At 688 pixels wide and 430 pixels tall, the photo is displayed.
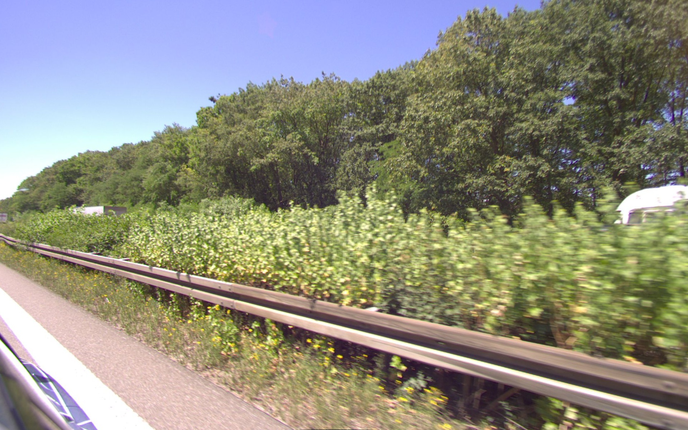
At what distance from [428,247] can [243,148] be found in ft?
165

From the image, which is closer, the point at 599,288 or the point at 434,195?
the point at 599,288

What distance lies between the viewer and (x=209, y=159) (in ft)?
165

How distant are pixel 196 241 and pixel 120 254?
384 cm

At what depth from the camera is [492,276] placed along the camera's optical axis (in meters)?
2.39

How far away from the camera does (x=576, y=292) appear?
210cm

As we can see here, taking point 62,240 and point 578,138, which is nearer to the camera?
point 62,240

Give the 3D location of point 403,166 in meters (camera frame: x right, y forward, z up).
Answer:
(5.30, 29.25, 3.74)

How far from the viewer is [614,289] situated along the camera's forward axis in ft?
6.72

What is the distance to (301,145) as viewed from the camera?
42.3 metres

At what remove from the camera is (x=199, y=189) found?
213 feet

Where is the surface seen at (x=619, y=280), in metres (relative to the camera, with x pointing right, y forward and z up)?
(1.57, 2.00, -0.36)

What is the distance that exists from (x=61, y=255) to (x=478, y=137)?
2406cm

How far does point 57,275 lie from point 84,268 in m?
0.97

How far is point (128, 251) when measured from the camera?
7460mm

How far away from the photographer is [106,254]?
7736 mm

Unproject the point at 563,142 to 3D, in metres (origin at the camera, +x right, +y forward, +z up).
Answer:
(15.34, 24.44, 4.71)

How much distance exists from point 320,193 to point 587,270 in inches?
2173

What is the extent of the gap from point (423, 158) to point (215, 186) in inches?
1247

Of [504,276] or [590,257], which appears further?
[504,276]

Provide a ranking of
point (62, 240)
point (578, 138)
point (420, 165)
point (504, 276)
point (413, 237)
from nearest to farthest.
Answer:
1. point (504, 276)
2. point (413, 237)
3. point (62, 240)
4. point (578, 138)
5. point (420, 165)

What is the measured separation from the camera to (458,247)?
2761mm

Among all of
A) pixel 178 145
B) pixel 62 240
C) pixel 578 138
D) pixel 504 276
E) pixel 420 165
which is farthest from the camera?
pixel 178 145
